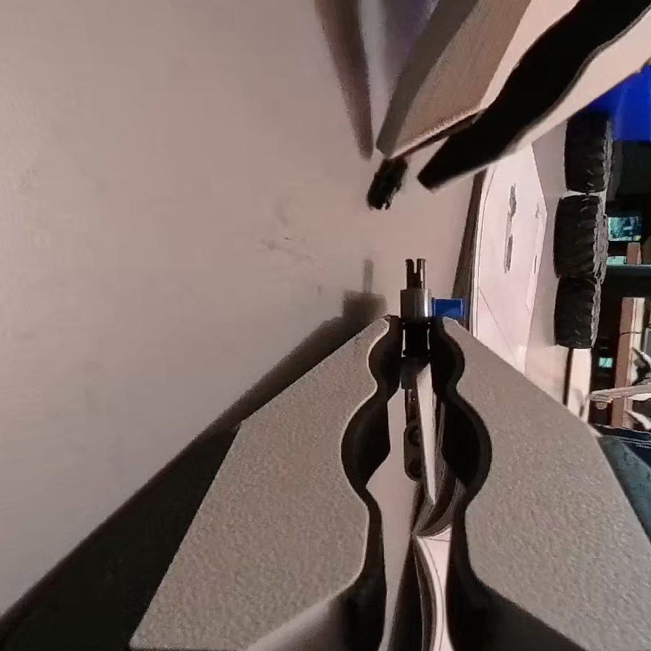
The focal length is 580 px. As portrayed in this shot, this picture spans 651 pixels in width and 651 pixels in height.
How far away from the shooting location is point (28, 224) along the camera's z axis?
0.076 metres

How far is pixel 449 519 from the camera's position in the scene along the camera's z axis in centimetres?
17.9

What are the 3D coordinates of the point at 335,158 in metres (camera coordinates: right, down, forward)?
(0.004, -0.036, 0.133)

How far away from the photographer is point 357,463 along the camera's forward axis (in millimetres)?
102

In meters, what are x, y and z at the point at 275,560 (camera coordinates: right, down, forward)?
(-0.005, 0.030, 0.073)

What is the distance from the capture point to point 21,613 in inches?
2.95

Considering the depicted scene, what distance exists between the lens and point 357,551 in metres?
0.073

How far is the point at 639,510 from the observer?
7.3 cm

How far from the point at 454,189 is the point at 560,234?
206mm

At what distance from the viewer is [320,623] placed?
0.216ft

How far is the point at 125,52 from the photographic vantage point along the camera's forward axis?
0.283 feet

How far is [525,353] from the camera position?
12.76 inches

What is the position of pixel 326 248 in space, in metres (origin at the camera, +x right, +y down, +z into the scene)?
(0.002, -0.016, 0.131)
